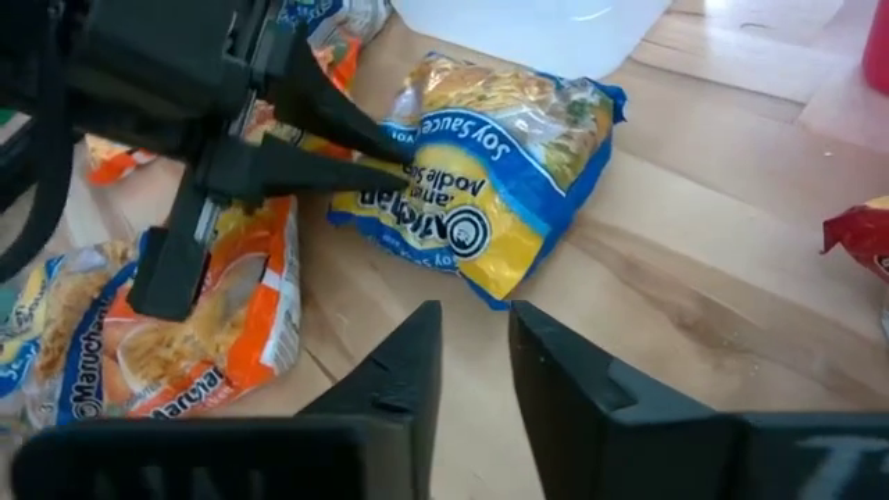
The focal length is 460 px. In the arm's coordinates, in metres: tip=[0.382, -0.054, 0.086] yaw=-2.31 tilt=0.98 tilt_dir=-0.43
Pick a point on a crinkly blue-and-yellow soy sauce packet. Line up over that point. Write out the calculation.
Crinkly blue-and-yellow soy sauce packet: pixel (504, 129)
Where the gripper would land: (561, 406)
Error right in the picture ≈ 0.000 m
Error up in the picture ≈ 0.107 m
Picture right, in the arm's axes = (cos(yaw), sin(yaw)) = (cos(-2.31), sin(-2.31)) = (-0.674, -0.739)
Picture up, in the arm's axes = (-sin(yaw), cos(yaw)) = (0.739, -0.674)
Move = error right * picture right + error up * picture up = 0.000 * (-0.674, -0.739) + 0.107 * (0.739, -0.674) = (0.079, -0.072) m
New position = tip + move = (0.382, -0.054) + (0.079, -0.072) = (0.461, -0.126) m
Distance to move = sqrt(0.079^2 + (-0.072)^2) = 0.107 m
Lined up to begin with (within 0.02 m)? 0.107 >= 0.02, so no
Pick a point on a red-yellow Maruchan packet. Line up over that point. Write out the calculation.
Red-yellow Maruchan packet: pixel (181, 367)
Where the gripper would land: (561, 406)
Error right in the picture ≈ -0.171 m
Error up in the picture ≈ 0.026 m
Picture right, in the arm's axes = (cos(yaw), sin(yaw)) = (cos(-2.31), sin(-2.31)) = (-0.674, -0.739)
Picture up, in the arm's axes = (-sin(yaw), cos(yaw)) = (0.739, -0.674)
Move = error right * picture right + error up * picture up = -0.171 * (-0.674, -0.739) + 0.026 * (0.739, -0.674) = (0.134, 0.109) m
New position = tip + move = (0.382, -0.054) + (0.134, 0.109) = (0.516, 0.055) m
Distance to move = sqrt(0.134^2 + 0.109^2) = 0.173 m
Lined up to begin with (within 0.02 m)? 0.173 >= 0.02, so no
